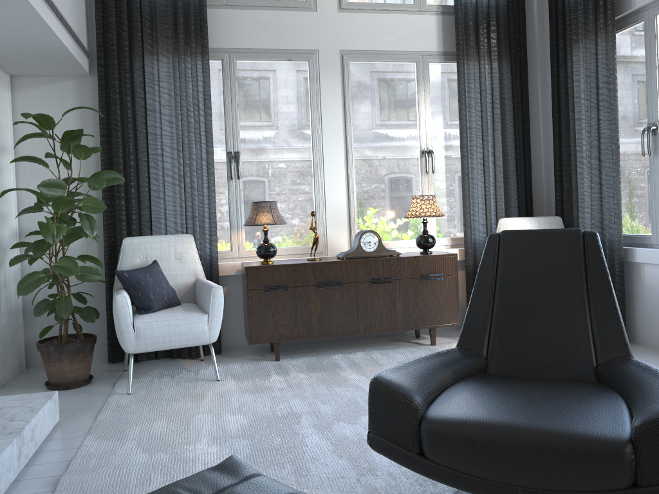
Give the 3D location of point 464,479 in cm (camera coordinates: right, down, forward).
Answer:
(35, 66, 146)

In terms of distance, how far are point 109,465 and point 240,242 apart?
1999mm

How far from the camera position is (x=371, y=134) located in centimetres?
418

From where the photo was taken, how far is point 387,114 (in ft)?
13.8

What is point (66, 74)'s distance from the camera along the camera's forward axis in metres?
3.70

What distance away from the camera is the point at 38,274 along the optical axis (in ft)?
9.85

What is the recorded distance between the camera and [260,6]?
13.1 ft

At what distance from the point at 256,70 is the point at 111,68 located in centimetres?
96

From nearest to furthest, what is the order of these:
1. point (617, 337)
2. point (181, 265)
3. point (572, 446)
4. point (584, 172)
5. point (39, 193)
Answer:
1. point (572, 446)
2. point (617, 337)
3. point (39, 193)
4. point (181, 265)
5. point (584, 172)

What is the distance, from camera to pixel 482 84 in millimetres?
4177

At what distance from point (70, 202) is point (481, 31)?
119 inches

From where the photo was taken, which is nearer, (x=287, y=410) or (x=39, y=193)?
(x=287, y=410)

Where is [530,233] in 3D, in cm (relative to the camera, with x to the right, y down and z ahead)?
(72, 3, 204)

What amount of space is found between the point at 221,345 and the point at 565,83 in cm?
304

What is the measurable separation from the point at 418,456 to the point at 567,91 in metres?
3.31

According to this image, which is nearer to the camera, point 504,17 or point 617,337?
point 617,337

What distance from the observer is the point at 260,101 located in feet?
13.2

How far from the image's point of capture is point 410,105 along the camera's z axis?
167 inches

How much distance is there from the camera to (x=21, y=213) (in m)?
3.19

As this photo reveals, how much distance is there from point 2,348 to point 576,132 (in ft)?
12.8

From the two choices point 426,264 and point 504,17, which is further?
point 504,17

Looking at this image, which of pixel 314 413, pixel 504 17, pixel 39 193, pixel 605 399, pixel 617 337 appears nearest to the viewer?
pixel 605 399

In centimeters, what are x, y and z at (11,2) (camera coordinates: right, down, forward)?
(-138, -96, 248)
